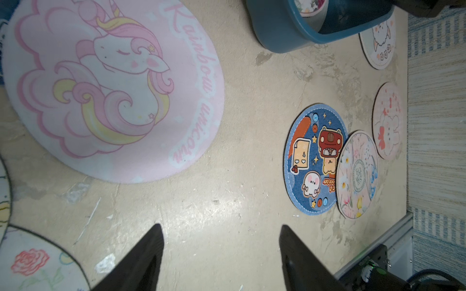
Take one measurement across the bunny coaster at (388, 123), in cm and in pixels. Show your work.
Physical size ≈ 17.9 cm
Opposite edges: (387, 159), (390, 82)
Size in the image = sqrt((390 - 387)^2 + (159 - 82)^2) = 77 px
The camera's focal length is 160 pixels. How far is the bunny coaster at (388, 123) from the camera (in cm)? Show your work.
Distance from the camera = focal length * physical size / size in the image = 160 * 17.9 / 77 = 37.2 cm
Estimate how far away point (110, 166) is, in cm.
14.6
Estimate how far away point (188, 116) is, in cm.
17.7
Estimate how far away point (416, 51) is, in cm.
46.2
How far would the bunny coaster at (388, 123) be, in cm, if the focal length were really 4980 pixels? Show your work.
Distance from the camera = focal length * physical size / size in the image = 4980 * 17.9 / 77 = 1157.7 cm
